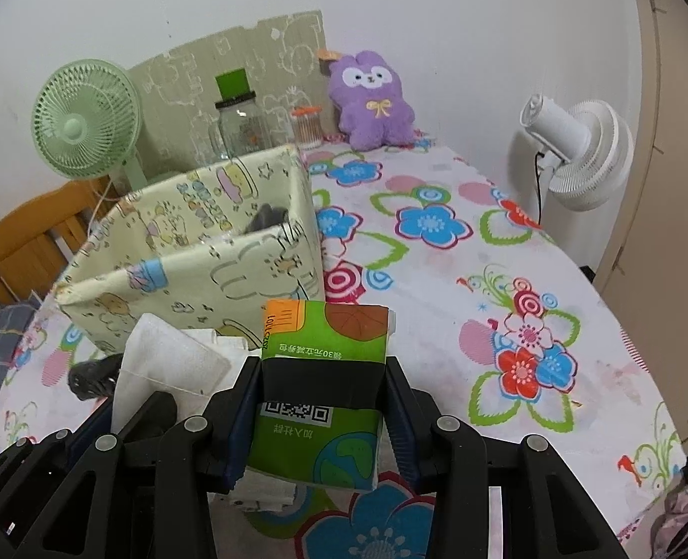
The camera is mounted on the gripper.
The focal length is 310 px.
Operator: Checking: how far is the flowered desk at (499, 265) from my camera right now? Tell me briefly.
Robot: Looks like 25.4 cm.
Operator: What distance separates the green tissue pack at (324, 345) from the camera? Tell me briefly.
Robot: Somewhere near 11.1 cm.
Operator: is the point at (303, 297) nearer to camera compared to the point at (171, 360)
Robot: nope
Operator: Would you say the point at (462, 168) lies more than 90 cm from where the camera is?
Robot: nope
